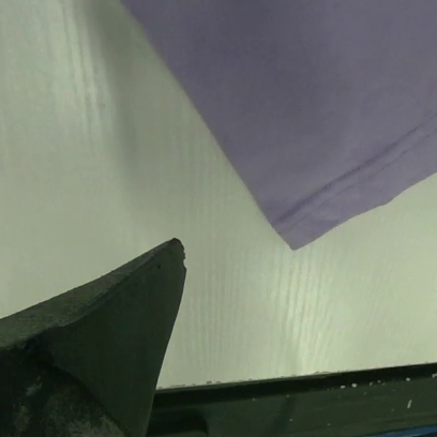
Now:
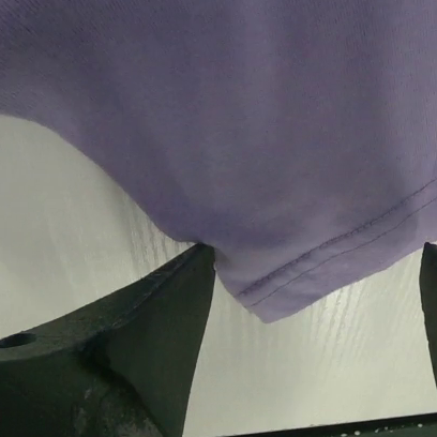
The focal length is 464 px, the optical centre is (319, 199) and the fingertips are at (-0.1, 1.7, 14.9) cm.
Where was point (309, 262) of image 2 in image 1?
[330, 192]
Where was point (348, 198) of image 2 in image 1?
[360, 134]
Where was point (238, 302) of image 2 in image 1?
[275, 227]
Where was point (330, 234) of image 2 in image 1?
[346, 166]
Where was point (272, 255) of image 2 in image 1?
[305, 180]
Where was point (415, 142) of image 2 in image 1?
[409, 91]
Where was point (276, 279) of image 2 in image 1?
[305, 206]
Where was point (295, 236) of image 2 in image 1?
[320, 165]
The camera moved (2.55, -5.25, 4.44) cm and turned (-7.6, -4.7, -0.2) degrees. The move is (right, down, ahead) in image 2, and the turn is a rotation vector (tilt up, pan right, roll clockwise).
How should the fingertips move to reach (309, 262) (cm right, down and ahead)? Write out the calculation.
In image 1: (330, 192)
Lens distortion: small
Corrected for the turn = (330, 192) rotated by (7.6, 4.7, 0.2) degrees = (369, 130)
Disparity in y = 130 - 262 = -132 px
Pixels from centre = 130 - 199 = -69 px
Depth = (focal length * move down - pixels from centre * move ahead) / disparity = (464 * (-5.25) - (-69) * 4.44) / (-132) = (-2436 - (-306.36)) / (-132) = -2129.64 / (-132) = 16.1 cm
Right of the camera = (x - centre x) * depth / focal length = (309 - 319) * 16.1 / 464 = -0.3 cm
Down from the camera = (y - centre y) * depth / focal length = (262 - 199) * 16.1 / 464 = 2.2 cm
From the fingertips = (right, down, depth) - fingertips = (-0.3, 2.2, 16.1) - (-0.1, 1.7, 14.9) = (-0.2, 0.5, 1.2) cm
Would the fingertips close on that exact spot? maybe
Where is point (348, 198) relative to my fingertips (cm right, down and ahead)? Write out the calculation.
In image 1: (360, 134)
Lens distortion: small
Corrected for the turn = (360, 134) rotated by (7.6, 4.7, 0.2) degrees = (401, 69)
Disparity in y = 69 - 198 = -129 px
Pixels from centre = 69 - 199 = -130 px
Depth = (focal length * move down - pixels from centre * move ahead) / disparity = (464 * (-5.25) - (-130) * 4.44) / (-129) = (-2436 - (-577.2)) / (-129) = -1858.8 / (-129) = 14.4 cm
Right of the camera = (x - centre x) * depth / focal length = (348 - 319) * 14.4 / 464 = 0.9 cm
Down from the camera = (y - centre y) * depth / focal length = (198 - 199) * 14.4 / 464 = 0.0 cm
From the fingertips = (right, down, depth) - fingertips = (0.9, 0.0, 14.4) - (-0.1, 1.7, 14.9) = (1.0, -1.7, -0.5) cm
Would the fingertips close on that exact spot? maybe
